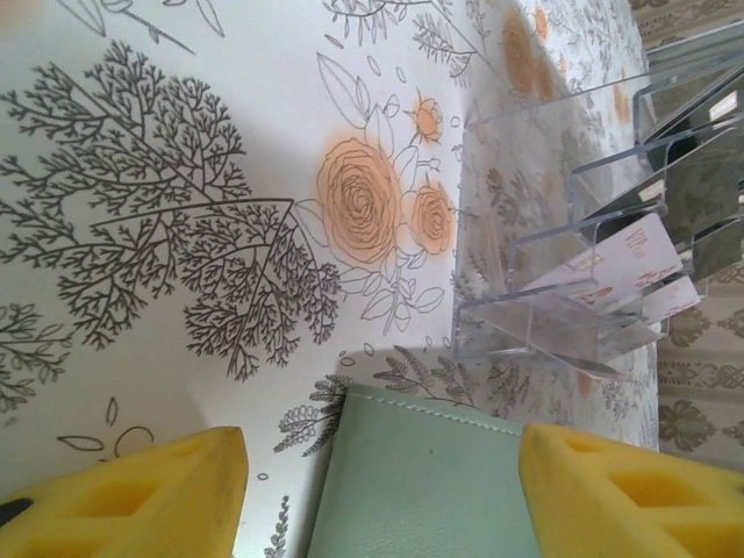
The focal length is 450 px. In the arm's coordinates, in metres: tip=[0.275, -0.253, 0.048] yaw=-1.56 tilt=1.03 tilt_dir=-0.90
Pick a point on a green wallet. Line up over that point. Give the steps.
Green wallet: pixel (422, 479)
Going straight down, the gripper lands at: (278, 425)
Offset right in the image ≈ 0.028 m
Offset up in the image ≈ -0.015 m
Image right, in the arm's axes = (cos(yaw), sin(yaw)) = (cos(-1.56), sin(-1.56)) = (0.011, -1.000)
Image up, in the arm's axes = (-sin(yaw), cos(yaw)) = (1.000, 0.011)
Move = offset right × image right + offset up × image up = 0.028 × (0.011, -1.000) + (-0.015) × (1.000, 0.011) = (-0.015, -0.028) m
Goal = tip + move = (0.275, -0.253) + (-0.015, -0.028) = (0.260, -0.281) m
Length of the move = √((-0.015)² + (-0.028)²) = 0.032 m
Already lined up (within 0.02 m)? 0.032 ≥ 0.02, so no
